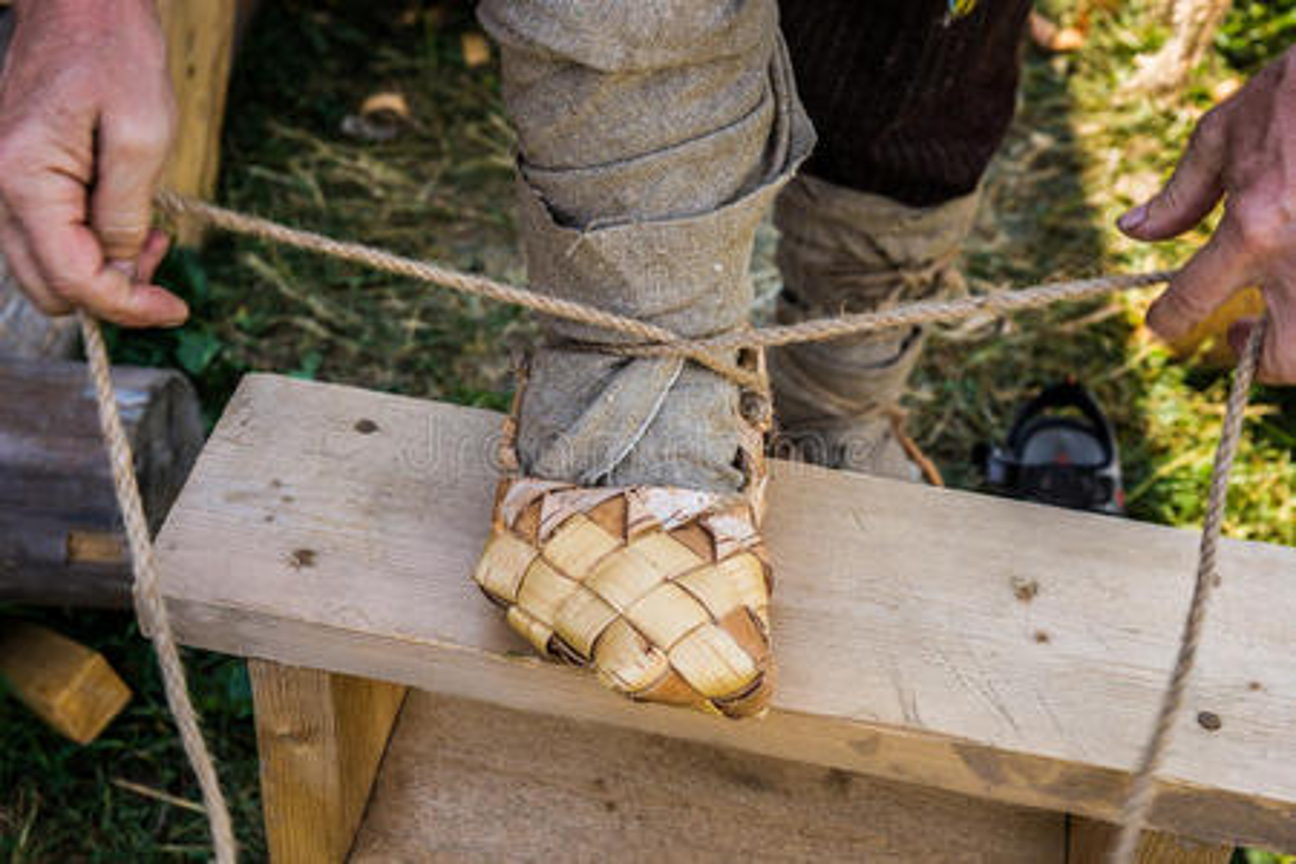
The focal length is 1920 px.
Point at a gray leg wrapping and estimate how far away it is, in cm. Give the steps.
Pixel: (856, 280)
Edge pixels: (833, 465), (874, 197)
Apparent span = √((874 - 833)² + (465 - 197)²) = 271 px
Physical span ≈ 15.9 cm
Distance from the camera = focal length · physical span / apparent span = 1920 · 15.9 / 271 = 112.6 cm
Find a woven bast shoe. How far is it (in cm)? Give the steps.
Pixel: (640, 583)
Edge pixels: (493, 528), (767, 629)
Apparent span = √((767 - 493)² + (629 - 528)²) = 292 px
Physical span ≈ 11.5 cm
Distance from the camera = focal length · physical span / apparent span = 1920 · 11.5 / 292 = 75.6 cm
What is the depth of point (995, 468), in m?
1.291
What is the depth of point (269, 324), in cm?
144.0
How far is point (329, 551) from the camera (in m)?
0.856
